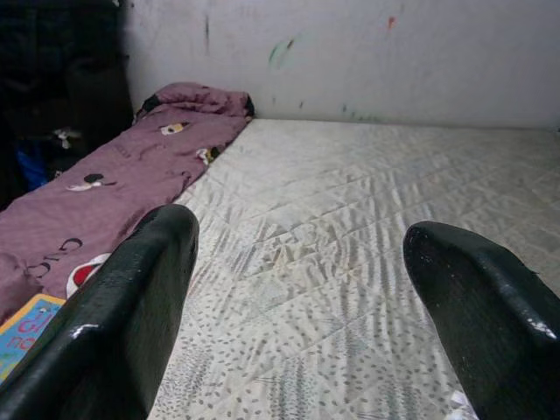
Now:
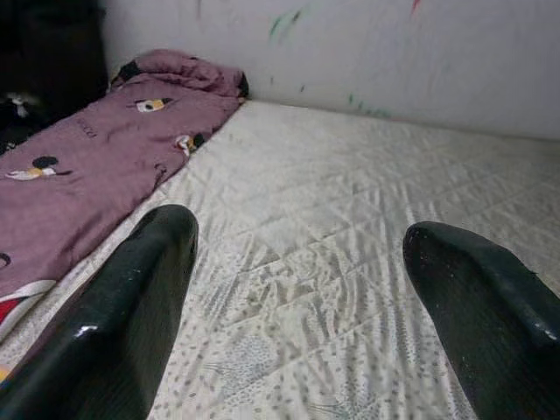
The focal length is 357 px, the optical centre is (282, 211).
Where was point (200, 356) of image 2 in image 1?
[230, 295]
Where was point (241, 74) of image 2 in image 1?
[247, 97]
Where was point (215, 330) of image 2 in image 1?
[240, 279]
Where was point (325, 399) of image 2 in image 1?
[325, 315]
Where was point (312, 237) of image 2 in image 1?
[313, 215]
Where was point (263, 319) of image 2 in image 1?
[276, 271]
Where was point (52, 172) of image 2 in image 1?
[100, 184]
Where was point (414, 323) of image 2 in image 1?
[395, 266]
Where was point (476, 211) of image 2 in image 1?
[453, 187]
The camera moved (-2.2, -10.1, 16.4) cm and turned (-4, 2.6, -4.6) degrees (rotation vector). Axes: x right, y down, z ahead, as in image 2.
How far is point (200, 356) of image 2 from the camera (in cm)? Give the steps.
Match in image 1: (230, 295)
Lens distortion: small
With the camera's turn undone = (230, 295) rotated by (4, -2.6, 4.6) degrees = (209, 265)
Parallax in y = 265 - 356 = -91 px
Pixels from centre = 265 - 211 = 54 px
Depth = (focal length × move down - pixels from centre × move ahead) / parallax = (357 × (-10.1) - 54 × 16.4) / (-91) = (-3605.7 - 885.6) / (-91) = -4491.3 / (-91) = 49.4 cm
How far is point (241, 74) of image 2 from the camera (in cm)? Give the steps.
Match in image 1: (247, 97)
Lens distortion: small
With the camera's turn undone = (247, 97) rotated by (4, -2.6, 4.6) degrees = (240, 65)
Parallax in y = 65 - 74 = -9 px, too small to triangulate
Depth by eye ≈ 128.5 cm
